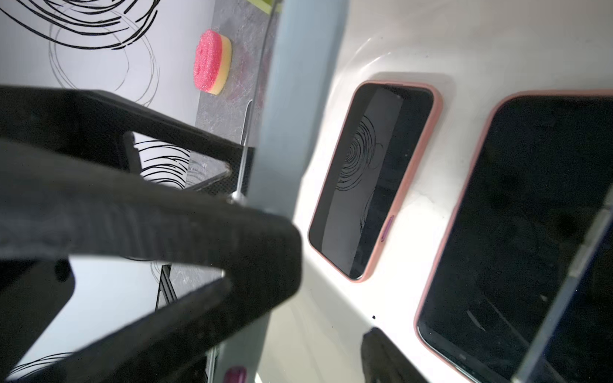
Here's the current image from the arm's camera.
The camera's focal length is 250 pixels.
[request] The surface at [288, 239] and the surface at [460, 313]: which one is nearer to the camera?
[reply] surface at [288, 239]
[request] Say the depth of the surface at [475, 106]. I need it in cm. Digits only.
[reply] 16.5
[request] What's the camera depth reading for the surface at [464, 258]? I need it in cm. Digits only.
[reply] 15.2
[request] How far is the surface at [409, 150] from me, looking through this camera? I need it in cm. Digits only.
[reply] 18.5
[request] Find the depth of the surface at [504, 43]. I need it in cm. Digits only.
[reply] 15.9
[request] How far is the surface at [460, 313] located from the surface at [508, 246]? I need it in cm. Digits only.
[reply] 4.3
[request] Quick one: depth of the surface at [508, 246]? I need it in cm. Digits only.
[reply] 13.9
